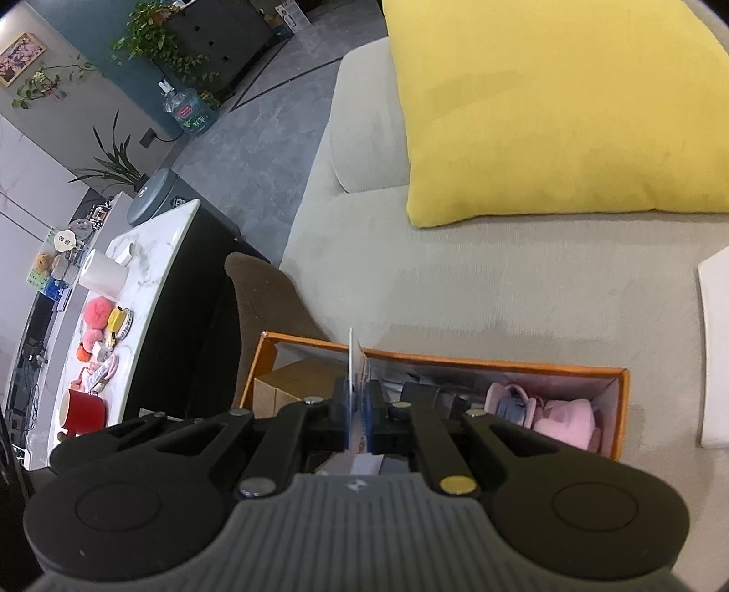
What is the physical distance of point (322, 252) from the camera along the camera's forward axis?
44.1 cm

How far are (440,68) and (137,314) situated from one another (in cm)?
71.5

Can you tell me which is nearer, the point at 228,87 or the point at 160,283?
the point at 160,283

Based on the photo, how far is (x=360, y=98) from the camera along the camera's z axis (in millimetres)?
444

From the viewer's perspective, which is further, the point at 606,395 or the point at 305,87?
the point at 305,87

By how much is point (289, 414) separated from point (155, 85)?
10.127 feet

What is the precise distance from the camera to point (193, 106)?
2.186 meters

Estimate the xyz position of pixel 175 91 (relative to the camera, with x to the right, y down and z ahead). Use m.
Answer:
(-1.475, -1.719, 2.067)

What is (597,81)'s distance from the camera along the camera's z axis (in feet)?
0.626

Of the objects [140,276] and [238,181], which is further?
[238,181]

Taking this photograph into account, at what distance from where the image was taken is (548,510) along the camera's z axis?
0.045m

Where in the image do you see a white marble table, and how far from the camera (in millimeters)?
[155,255], 702 millimeters

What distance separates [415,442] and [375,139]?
1.456 feet

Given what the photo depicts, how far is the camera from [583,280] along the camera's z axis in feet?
0.838

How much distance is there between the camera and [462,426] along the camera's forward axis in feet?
0.267

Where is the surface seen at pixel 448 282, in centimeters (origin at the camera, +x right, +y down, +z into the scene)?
(9.0, -2.1, 32.7)

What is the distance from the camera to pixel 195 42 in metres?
2.034

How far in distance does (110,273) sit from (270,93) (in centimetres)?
185.7

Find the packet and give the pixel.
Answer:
(354,364)
